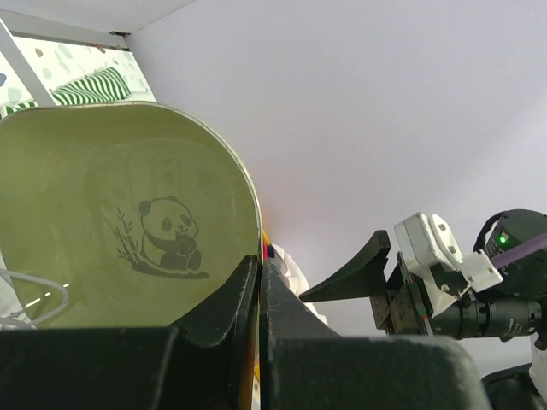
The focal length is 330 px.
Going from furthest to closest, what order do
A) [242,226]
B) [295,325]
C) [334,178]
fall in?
[334,178], [242,226], [295,325]

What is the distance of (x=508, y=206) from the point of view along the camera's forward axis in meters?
0.666

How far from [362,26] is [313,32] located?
0.282 feet

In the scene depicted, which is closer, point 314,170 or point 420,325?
point 420,325

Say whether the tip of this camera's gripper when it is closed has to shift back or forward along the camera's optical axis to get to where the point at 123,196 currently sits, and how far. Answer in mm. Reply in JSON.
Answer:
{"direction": "forward", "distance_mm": 26}

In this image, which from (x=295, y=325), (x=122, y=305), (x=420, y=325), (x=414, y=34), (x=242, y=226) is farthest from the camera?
(x=414, y=34)

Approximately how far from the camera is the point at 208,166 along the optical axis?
158 millimetres

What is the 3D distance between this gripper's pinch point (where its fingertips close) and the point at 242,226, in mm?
22

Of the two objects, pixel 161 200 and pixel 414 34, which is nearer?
pixel 161 200

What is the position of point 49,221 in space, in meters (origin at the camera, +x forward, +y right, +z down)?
(0.176, -0.122, 0.007)

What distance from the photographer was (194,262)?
0.176 m

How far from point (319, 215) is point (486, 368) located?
525mm

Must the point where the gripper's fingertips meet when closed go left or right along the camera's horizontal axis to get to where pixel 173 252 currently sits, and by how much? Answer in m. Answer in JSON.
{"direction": "left", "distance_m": 0.048}

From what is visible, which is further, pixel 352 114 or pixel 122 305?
pixel 352 114

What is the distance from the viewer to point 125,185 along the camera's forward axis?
17.2 centimetres

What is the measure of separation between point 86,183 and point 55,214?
0.025 m

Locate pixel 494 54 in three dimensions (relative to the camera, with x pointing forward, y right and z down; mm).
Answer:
(567, 371, -264)

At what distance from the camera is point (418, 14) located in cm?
56.1

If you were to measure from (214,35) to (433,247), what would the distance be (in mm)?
547

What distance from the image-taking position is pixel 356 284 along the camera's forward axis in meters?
0.339

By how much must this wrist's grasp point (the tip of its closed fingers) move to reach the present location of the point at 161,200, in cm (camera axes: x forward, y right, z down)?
(2.2, -5.2, -2.8)

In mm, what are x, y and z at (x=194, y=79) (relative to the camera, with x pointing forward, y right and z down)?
(625, -159, -243)

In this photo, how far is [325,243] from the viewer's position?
0.733 meters

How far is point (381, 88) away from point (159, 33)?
16.43 inches

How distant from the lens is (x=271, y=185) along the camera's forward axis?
69.2 centimetres

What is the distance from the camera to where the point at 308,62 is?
602 mm

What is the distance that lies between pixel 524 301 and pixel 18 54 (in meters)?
0.408
